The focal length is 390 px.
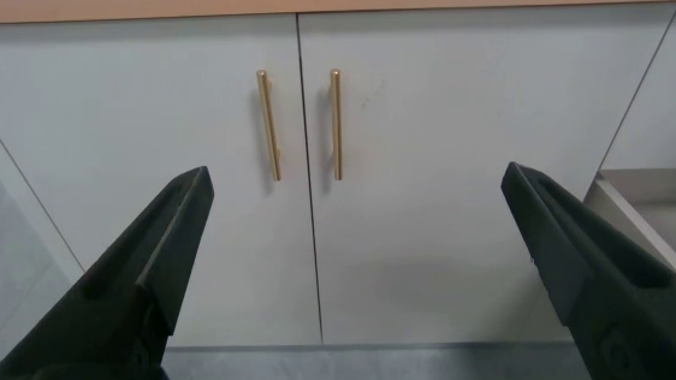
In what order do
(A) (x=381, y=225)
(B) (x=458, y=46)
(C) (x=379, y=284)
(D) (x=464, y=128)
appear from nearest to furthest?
1. (B) (x=458, y=46)
2. (D) (x=464, y=128)
3. (A) (x=381, y=225)
4. (C) (x=379, y=284)

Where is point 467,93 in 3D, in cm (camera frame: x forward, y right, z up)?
(46.5, 15.1, 11.4)

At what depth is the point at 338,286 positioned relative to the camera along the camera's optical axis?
27.05 inches

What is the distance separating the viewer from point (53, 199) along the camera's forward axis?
21.52 inches

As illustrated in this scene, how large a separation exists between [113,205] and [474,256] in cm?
56.5

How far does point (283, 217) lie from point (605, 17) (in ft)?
1.498

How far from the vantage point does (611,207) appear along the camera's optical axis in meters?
0.553

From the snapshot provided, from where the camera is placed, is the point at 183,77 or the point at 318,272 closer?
the point at 183,77

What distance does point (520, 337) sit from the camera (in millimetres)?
808

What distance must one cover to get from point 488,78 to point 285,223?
337 millimetres

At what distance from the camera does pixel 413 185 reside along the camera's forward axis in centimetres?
55.0

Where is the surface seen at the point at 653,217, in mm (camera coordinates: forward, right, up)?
(609, 488, -42)

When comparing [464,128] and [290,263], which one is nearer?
[464,128]

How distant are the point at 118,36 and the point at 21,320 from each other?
0.466 meters

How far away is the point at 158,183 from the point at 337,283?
33.5 cm

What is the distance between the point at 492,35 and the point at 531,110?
0.114 metres

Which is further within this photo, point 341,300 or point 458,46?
point 341,300

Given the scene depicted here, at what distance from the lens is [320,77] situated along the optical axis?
44.5cm

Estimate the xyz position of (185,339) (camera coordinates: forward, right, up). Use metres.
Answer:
(0.781, -0.312, -0.306)

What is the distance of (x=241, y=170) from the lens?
522 millimetres

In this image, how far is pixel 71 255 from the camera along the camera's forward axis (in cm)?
62.3

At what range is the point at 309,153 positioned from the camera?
50.9 cm

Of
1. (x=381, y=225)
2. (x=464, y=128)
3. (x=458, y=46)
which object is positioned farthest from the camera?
(x=381, y=225)
